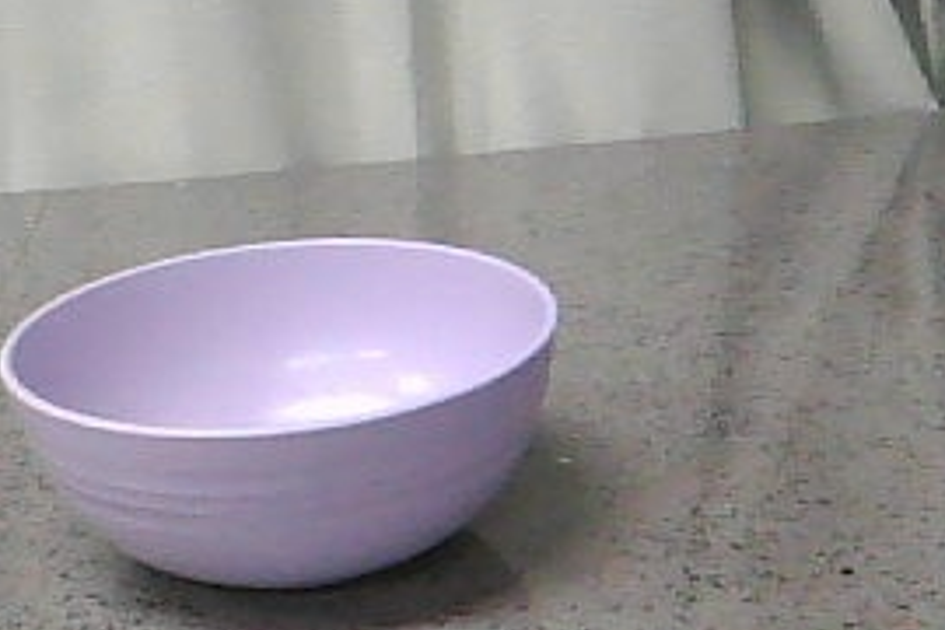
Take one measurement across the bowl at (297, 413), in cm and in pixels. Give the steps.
Real size ≈ 11.5 cm
Endpoints: (22, 413), (537, 413)
Size in the image = 537 − 22 = 515 px
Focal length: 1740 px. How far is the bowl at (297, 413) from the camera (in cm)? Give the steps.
Distance from the camera = focal length × real size ÷ size in the image = 1740 × 11.5 ÷ 515 = 38.9 cm
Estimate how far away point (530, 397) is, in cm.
39.4
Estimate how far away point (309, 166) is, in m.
0.800
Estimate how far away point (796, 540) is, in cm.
41.9
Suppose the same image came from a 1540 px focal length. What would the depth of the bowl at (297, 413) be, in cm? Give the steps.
Distance from the camera = focal length × real size ÷ size in the image = 1540 × 11.5 ÷ 515 = 34.4 cm
